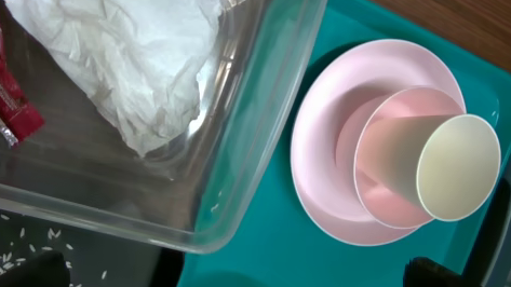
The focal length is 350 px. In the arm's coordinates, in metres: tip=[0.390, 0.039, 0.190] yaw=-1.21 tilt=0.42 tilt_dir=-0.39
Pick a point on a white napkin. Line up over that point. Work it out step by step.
White napkin: at (120, 9)
Where the gripper would land: (166, 153)
Offset right in the image ≈ -0.030 m
Offset up in the image ≈ 0.100 m
Image right, in the arm's axes = (cos(yaw), sin(yaw)) = (cos(-1.21), sin(-1.21)) = (0.353, -0.936)
Image up, in the arm's axes = (-sin(yaw), cos(yaw)) = (0.936, 0.353)
Move = offset right × image right + offset up × image up = -0.030 × (0.353, -0.936) + 0.100 × (0.936, 0.353) = (0.083, 0.063) m
New position = tip + move = (0.390, 0.039) + (0.083, 0.063) = (0.473, 0.102) m
Distance to move = √(0.083² + 0.063²) = 0.104 m
Lined up to begin with (within 0.02 m)? 0.104 ≥ 0.02, so no
